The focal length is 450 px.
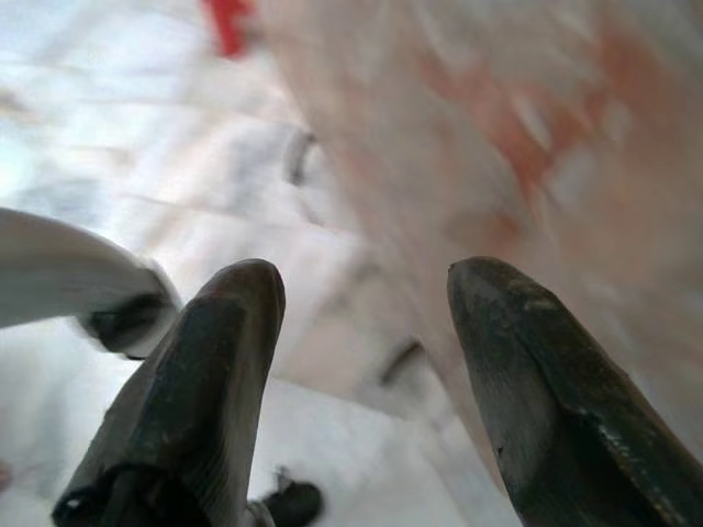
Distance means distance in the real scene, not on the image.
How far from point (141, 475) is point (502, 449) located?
65 millimetres

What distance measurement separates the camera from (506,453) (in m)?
0.077

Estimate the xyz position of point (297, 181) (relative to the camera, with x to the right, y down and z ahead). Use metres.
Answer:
(-0.110, -0.155, 0.923)

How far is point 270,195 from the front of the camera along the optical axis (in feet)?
3.008

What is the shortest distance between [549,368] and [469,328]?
0.026 meters

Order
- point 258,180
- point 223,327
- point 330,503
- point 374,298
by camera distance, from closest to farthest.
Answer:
point 223,327 < point 330,503 < point 374,298 < point 258,180

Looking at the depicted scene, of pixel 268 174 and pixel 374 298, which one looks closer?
pixel 374 298

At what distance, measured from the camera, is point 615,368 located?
0.206 feet

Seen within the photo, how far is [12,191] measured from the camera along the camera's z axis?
1.002 m

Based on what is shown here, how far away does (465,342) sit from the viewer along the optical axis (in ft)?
0.306

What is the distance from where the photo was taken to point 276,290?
103 millimetres

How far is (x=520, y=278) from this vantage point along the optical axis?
0.080m

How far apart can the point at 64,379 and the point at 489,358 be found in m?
0.969

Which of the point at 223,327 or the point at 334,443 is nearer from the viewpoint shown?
the point at 223,327

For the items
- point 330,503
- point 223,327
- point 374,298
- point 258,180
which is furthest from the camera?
point 258,180

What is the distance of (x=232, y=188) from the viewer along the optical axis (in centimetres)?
93.7

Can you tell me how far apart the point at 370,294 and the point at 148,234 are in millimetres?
475

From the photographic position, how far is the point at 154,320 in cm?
39.1

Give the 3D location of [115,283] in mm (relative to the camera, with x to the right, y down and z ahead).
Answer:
(-195, 24, 365)

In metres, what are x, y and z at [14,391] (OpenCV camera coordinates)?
(-0.642, 0.262, 0.837)

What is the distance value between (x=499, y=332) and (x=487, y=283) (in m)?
0.011

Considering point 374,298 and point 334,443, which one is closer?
point 334,443

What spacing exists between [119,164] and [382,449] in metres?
0.835
